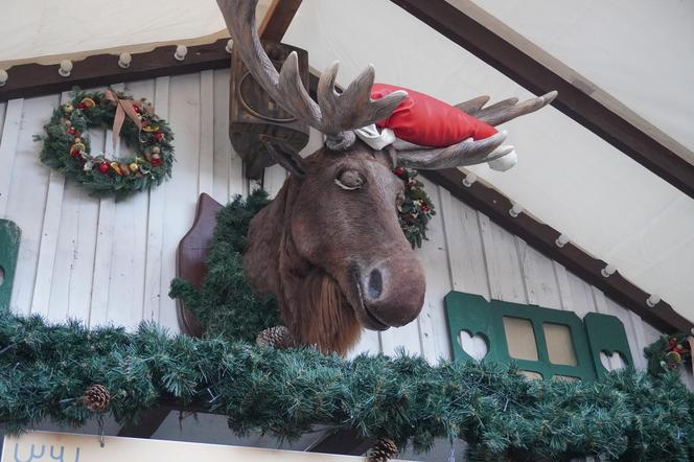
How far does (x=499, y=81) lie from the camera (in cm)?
355

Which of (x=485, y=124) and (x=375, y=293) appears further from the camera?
(x=485, y=124)

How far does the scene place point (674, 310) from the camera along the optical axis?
3.87 meters

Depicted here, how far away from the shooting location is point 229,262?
3.01 m

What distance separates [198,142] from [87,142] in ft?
1.46

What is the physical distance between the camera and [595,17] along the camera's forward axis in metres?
3.12

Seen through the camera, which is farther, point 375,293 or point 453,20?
point 453,20

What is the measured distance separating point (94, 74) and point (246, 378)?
66.9 inches

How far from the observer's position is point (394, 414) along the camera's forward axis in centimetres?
215

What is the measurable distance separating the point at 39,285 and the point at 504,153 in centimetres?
153

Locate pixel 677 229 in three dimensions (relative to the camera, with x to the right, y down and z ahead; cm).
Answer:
(129, -1, 364)

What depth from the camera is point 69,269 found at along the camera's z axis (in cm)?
297

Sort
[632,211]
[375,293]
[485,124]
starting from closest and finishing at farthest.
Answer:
[375,293], [485,124], [632,211]

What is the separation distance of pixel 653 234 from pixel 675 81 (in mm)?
715

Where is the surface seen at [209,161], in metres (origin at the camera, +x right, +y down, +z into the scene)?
(-0.51, -0.26, 3.44)

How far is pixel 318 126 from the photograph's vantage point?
9.46 feet

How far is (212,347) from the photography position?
82.6 inches

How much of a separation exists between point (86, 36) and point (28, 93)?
0.28 meters

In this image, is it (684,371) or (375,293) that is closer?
(375,293)

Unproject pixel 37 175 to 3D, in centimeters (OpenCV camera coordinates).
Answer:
(-103, -19, 311)

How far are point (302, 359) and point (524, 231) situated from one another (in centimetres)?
186

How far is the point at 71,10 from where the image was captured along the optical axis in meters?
3.09

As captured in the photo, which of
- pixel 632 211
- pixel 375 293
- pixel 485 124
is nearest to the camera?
pixel 375 293
